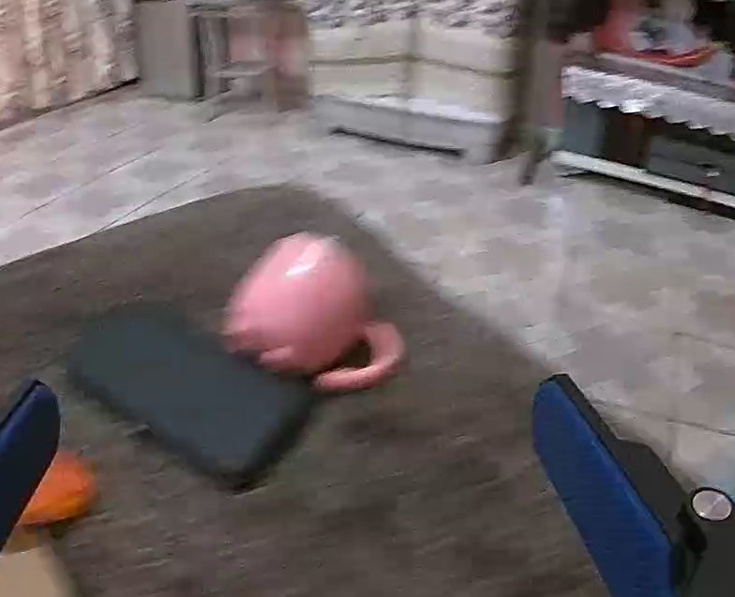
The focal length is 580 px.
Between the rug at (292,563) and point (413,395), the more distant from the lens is point (413,395).
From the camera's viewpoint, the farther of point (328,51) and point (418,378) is point (328,51).
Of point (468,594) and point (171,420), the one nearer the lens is point (468,594).
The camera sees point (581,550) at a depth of 26 cm.
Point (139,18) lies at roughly 243 cm from the camera.
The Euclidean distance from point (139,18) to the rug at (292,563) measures 284 cm.
